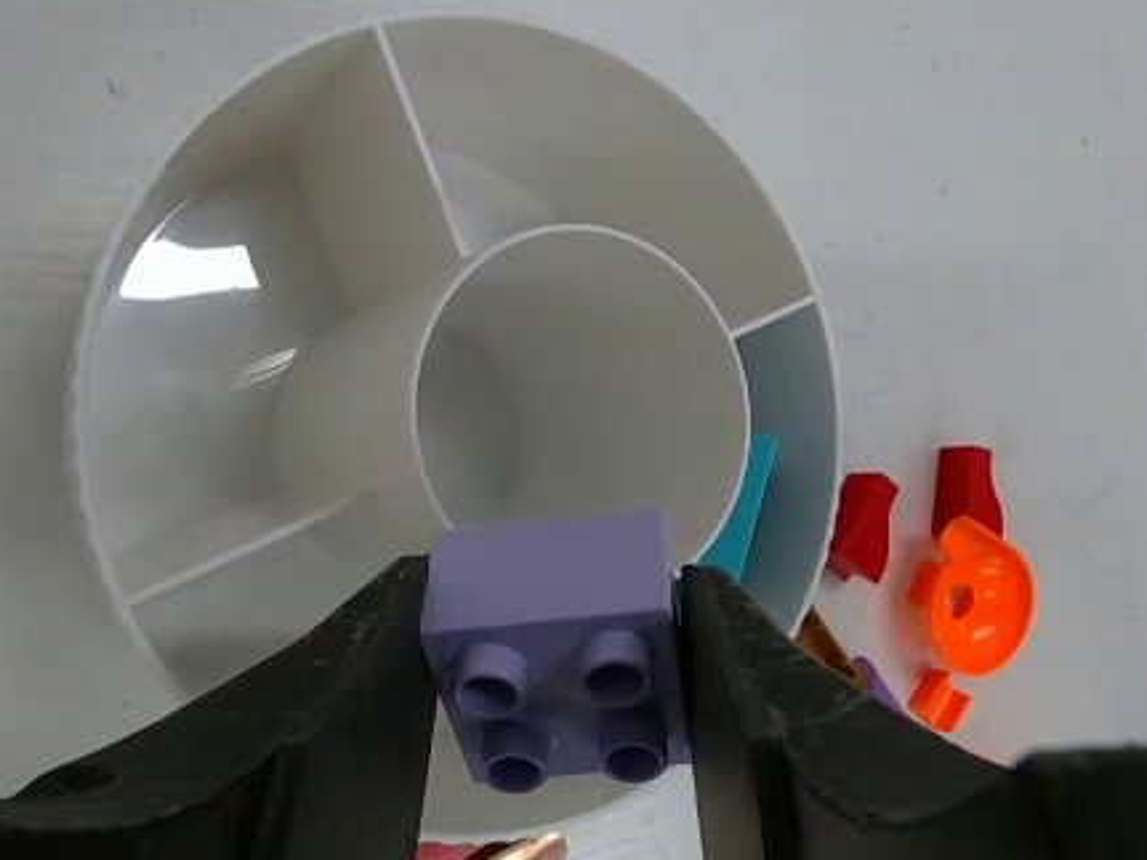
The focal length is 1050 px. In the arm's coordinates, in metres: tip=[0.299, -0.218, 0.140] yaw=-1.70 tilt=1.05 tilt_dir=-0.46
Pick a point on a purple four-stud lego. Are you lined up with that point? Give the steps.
Purple four-stud lego: pixel (552, 669)
Where the gripper would land, going straight down: (557, 583)
Gap right in the picture ≈ -0.008 m
Gap up in the picture ≈ -0.011 m
Picture right, in the arm's axes = (cos(yaw), sin(yaw)) = (cos(-1.70), sin(-1.70)) = (-0.129, -0.992)
Picture up, in the arm's axes = (-sin(yaw), cos(yaw)) = (0.992, -0.129)
Move = gap right · picture right + gap up · picture up = -0.008 · (-0.129, -0.992) + (-0.011) · (0.992, -0.129) = (-0.010, 0.009) m
New position = tip + move = (0.299, -0.218) + (-0.010, 0.009) = (0.289, -0.209) m
Length of the move = √((-0.010)² + 0.009²) = 0.013 m
Lined up (within 0.02 m)? 0.013 < 0.02, so yes
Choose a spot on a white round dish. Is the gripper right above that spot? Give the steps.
White round dish: pixel (142, 326)
Where the gripper would land, going straight down: (557, 583)
Gap right in the picture ≈ -0.045 m
Gap up in the picture ≈ 0.055 m
Picture right, in the arm's axes = (cos(yaw), sin(yaw)) = (cos(-1.70), sin(-1.70)) = (-0.129, -0.992)
Picture up, in the arm's axes = (-sin(yaw), cos(yaw)) = (0.992, -0.129)
Move = gap right · picture right + gap up · picture up = -0.045 · (-0.129, -0.992) + 0.055 · (0.992, -0.129) = (0.060, 0.038) m
New position = tip + move = (0.299, -0.218) + (0.060, 0.038) = (0.359, -0.180) m
Length of the move = √(0.060² + 0.038²) = 0.071 m
Lined up (within 0.02 m)? 0.071 ≥ 0.02, so no
